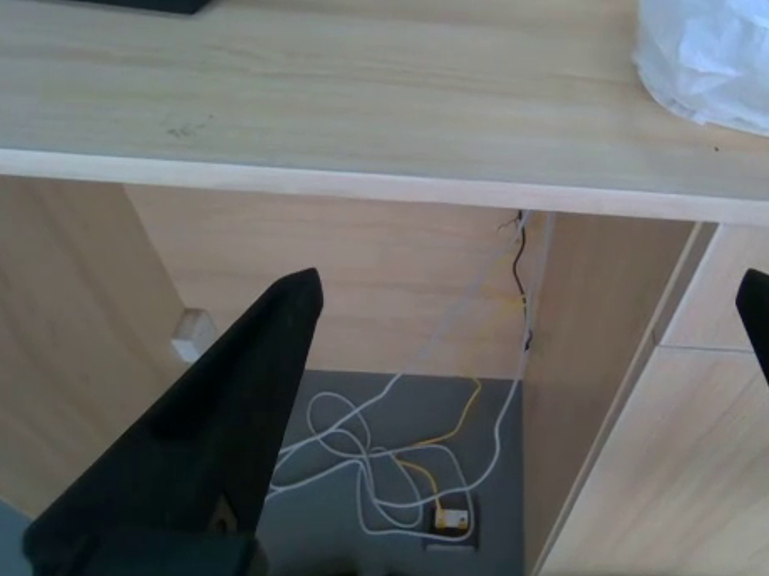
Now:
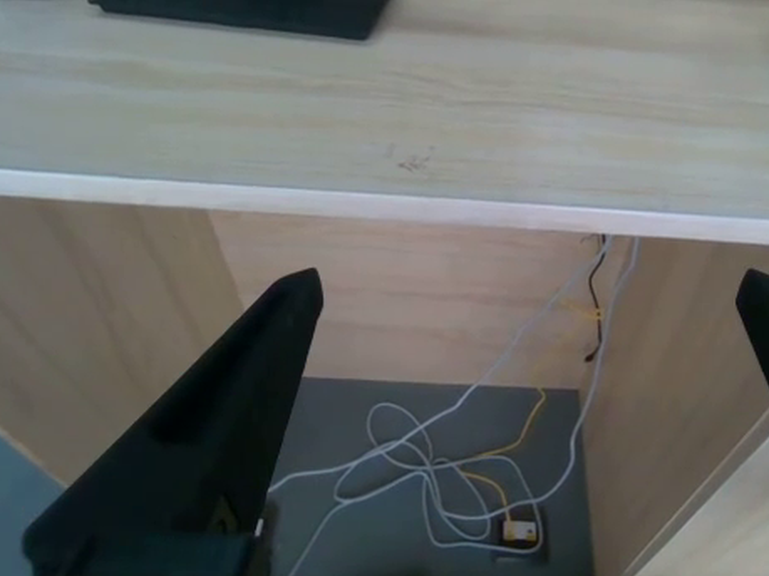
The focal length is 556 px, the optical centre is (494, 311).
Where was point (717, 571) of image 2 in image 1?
[627, 556]
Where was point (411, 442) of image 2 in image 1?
[349, 431]
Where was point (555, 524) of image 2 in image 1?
[486, 513]
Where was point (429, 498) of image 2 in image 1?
[363, 486]
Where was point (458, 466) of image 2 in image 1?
[394, 454]
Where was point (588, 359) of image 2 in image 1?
[525, 349]
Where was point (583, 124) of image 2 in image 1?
[376, 95]
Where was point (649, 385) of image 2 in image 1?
[556, 371]
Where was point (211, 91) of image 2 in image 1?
[9, 61]
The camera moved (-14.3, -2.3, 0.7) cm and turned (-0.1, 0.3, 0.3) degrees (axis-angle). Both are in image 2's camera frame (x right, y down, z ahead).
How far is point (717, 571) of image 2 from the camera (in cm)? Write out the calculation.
In image 1: (627, 556)
Lens distortion: small
With the camera's turn undone = (627, 556) rotated by (0.1, -0.3, -0.3) degrees = (625, 554)
Shift in x = 625 − 717 = -92 px
Pixels from centre = 625 − 494 = 131 px
Depth = (focal length × move right − pixels from centre × move ahead) ÷ shift = (556 × (-14.3) − 131 × 0.7) ÷ (-92) = (-7950.8 − 91.7) ÷ (-92) = -8042.5 ÷ (-92) = 87.4 cm
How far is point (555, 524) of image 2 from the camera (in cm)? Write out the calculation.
In image 1: (486, 513)
Lens distortion: small
With the camera's turn undone = (486, 513) rotated by (0.1, -0.3, -0.3) degrees = (484, 512)
Shift in x = 484 − 555 = -71 px
Pixels from centre = 484 − 494 = -10 px
Depth = (focal length × move right − pixels from centre × move ahead) ÷ shift = (556 × (-14.3) − (-10) × 0.7) ÷ (-71) = (-7950.8 − (-7)) ÷ (-71) = -7943.8 ÷ (-71) = 111.9 cm
